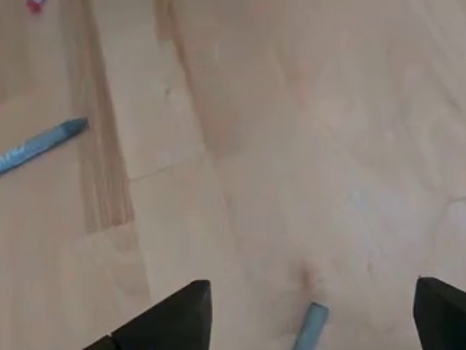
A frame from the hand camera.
For the shortest reach from an image edge to the grey crayon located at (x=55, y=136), should the arm enter from the right or left edge?
left

After a quarter turn to the left, which edge would the grey crayon be closer to, the top or bottom?
bottom

